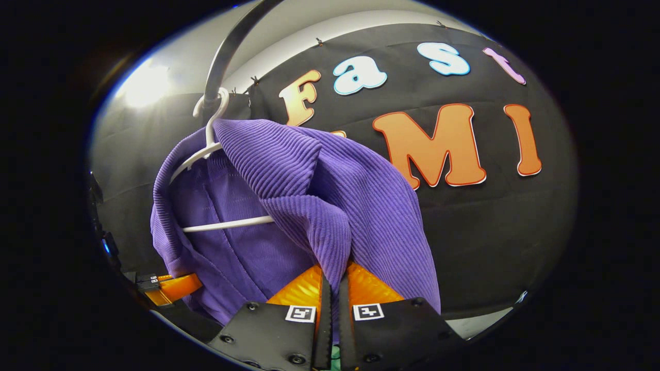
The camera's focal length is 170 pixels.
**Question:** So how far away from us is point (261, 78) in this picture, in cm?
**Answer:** 76.3cm

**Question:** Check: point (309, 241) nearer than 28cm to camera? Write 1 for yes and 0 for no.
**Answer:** 1

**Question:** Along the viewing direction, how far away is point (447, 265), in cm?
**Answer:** 50.4cm

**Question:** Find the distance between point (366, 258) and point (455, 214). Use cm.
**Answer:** 54.4cm

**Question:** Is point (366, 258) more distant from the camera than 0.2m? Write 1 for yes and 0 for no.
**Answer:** 0

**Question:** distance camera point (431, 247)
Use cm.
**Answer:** 53.6cm

